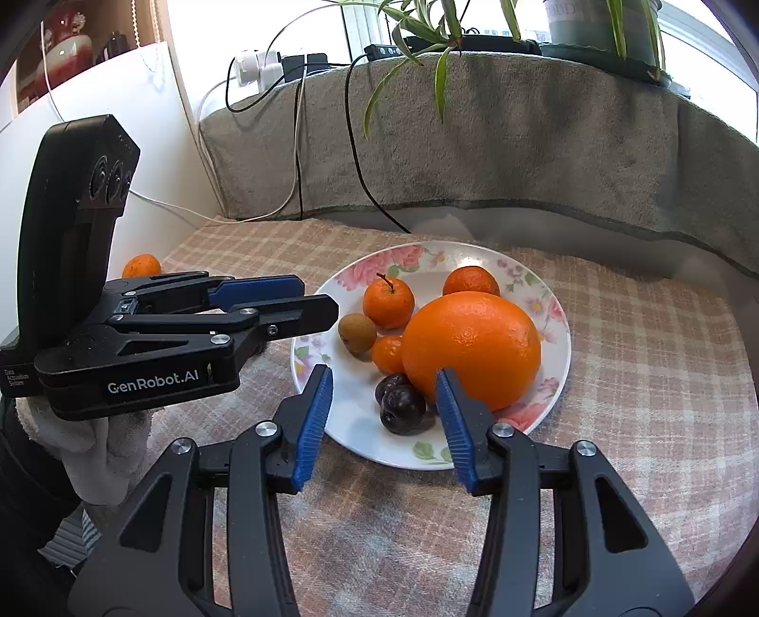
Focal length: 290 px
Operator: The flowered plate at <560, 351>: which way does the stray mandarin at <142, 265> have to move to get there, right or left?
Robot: right
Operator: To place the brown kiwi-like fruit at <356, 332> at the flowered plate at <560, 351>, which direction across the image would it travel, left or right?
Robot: right
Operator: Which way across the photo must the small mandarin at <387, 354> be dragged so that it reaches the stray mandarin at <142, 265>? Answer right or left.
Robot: left
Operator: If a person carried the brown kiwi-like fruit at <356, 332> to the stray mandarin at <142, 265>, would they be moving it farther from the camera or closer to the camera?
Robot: farther
